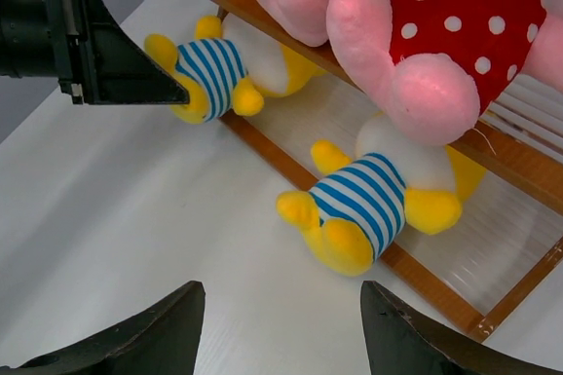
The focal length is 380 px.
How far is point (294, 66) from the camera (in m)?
0.395
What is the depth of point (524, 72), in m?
0.194
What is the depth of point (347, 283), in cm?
35.4
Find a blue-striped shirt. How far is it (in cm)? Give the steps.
Pixel: (361, 194)
Edges: (335, 172), (397, 234)
Apparent size = sqrt((397 - 335)**2 + (234 - 172)**2) = 88 px
True size ~ 6.9 cm
Distance = focal length * true size / apparent size = 380 * 6.9 / 88 = 29.8 cm
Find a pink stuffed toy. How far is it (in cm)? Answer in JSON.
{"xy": [432, 60], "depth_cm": 16.2}
